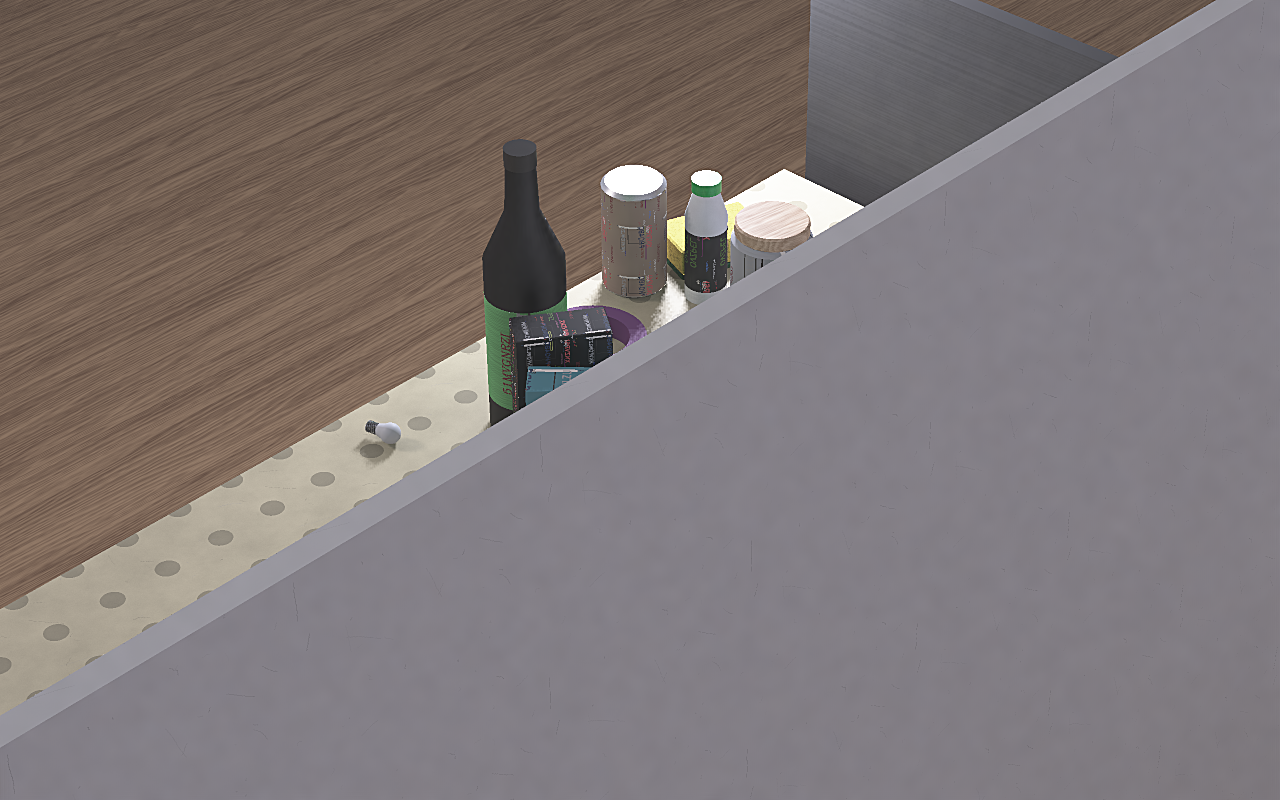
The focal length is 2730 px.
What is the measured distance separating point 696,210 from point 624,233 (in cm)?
7.7

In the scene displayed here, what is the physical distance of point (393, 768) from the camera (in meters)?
1.641

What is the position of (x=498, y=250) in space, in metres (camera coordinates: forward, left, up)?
(2.456, 0.127, 0.134)

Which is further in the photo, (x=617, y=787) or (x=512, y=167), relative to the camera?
(x=512, y=167)

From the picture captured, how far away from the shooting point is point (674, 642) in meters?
1.814

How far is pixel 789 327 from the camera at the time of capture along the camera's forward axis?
176.0 centimetres

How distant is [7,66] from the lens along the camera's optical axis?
14.951 feet

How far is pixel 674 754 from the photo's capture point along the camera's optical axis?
6.146ft

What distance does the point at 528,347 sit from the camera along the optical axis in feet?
7.794

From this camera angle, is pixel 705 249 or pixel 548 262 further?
pixel 705 249

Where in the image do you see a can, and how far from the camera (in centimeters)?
(634, 231), 271.2 centimeters

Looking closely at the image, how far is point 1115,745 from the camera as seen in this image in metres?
2.418

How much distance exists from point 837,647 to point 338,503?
0.668m

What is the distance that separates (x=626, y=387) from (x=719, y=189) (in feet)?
3.460

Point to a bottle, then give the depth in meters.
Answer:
(705, 238), 2.705 meters

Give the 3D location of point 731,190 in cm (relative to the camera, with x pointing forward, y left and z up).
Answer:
(421.7, -14.1, 32.3)

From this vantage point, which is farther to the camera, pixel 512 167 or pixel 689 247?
pixel 689 247

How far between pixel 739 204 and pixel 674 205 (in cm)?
134.4

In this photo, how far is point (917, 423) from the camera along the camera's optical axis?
193.1 centimetres
